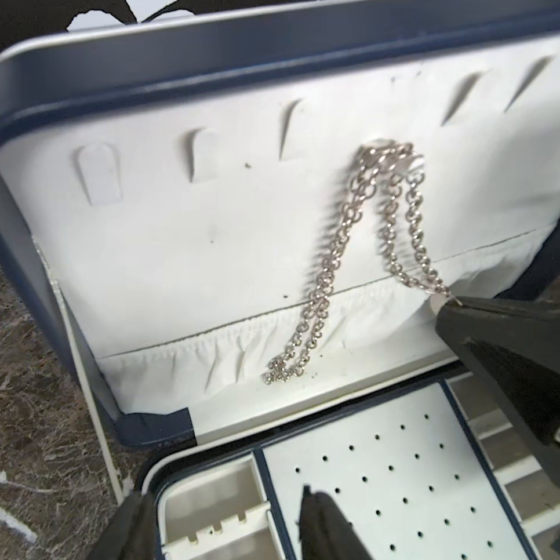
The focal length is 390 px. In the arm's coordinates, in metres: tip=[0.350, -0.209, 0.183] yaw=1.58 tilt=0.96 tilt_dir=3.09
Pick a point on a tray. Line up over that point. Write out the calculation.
Tray: pixel (403, 494)
Spot straight below the gripper: (208, 508)
Gap right in the image ~ 0.095 m
Gap up in the image ~ 0.005 m
Image right, in the arm's axes = (cos(yaw), sin(yaw)) = (cos(1.58), sin(1.58)) = (-0.009, 1.000)
Image up, in the arm's axes = (-sin(yaw), cos(yaw)) = (-1.000, -0.009)
Move = gap right * image right + gap up * image up = 0.095 * (-0.009, 1.000) + 0.005 * (-1.000, -0.009) = (-0.006, 0.095) m
Goal = tip + move = (0.350, -0.209) + (-0.006, 0.095) = (0.344, -0.114) m
Distance to move = sqrt((-0.006)**2 + 0.095**2) = 0.095 m
Lined up already (within 0.02 m)? 0.095 >= 0.02, so no
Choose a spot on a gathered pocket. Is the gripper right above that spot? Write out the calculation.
Gathered pocket: pixel (191, 355)
Spot straight below the gripper: (208, 508)
Gap right in the image ~ -0.010 m
Gap up in the image ~ 0.056 m
Image right, in the arm's axes = (cos(yaw), sin(yaw)) = (cos(1.58), sin(1.58)) = (-0.009, 1.000)
Image up, in the arm's axes = (-sin(yaw), cos(yaw)) = (-1.000, -0.009)
Move = gap right * image right + gap up * image up = -0.010 * (-0.009, 1.000) + 0.056 * (-1.000, -0.009) = (-0.056, -0.011) m
Goal = tip + move = (0.350, -0.209) + (-0.056, -0.011) = (0.294, -0.220) m
Distance to move = sqrt((-0.056)**2 + (-0.011)**2) = 0.057 m
Lined up (within 0.02 m)? 0.057 >= 0.02, so no
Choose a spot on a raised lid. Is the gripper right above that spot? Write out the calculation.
Raised lid: pixel (223, 60)
Spot straight below the gripper: (208, 508)
Gap right in the image ~ -0.005 m (measured parallel to the ground, though from here the point appears right of the landing spot)
Gap up in the image ~ 0.078 m
Image right, in the arm's axes = (cos(yaw), sin(yaw)) = (cos(1.58), sin(1.58)) = (-0.009, 1.000)
Image up, in the arm's axes = (-sin(yaw), cos(yaw)) = (-1.000, -0.009)
Move = gap right * image right + gap up * image up = -0.005 * (-0.009, 1.000) + 0.078 * (-1.000, -0.009) = (-0.078, -0.006) m
Goal = tip + move = (0.350, -0.209) + (-0.078, -0.006) = (0.272, -0.215) m
Distance to move = sqrt((-0.078)**2 + (-0.006)**2) = 0.078 m
Lined up (within 0.02 m)? 0.078 >= 0.02, so no
